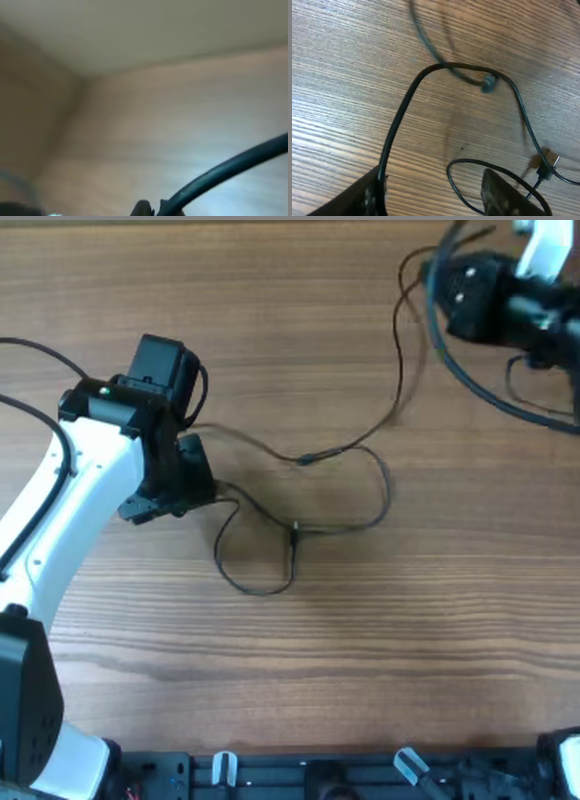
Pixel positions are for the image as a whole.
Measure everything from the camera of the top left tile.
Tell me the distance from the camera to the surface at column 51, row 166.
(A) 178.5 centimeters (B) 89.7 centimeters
(B) 89.7 centimeters
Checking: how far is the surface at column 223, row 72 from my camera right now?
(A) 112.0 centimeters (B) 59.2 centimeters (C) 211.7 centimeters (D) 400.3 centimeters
(B) 59.2 centimeters
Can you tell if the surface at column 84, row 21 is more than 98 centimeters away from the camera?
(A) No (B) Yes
(A) No
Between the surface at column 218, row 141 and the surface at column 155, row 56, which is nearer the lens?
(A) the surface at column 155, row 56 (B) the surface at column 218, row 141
(B) the surface at column 218, row 141
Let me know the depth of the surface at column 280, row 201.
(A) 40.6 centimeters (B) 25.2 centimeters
(A) 40.6 centimeters
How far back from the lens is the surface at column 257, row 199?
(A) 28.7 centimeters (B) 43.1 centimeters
(B) 43.1 centimeters
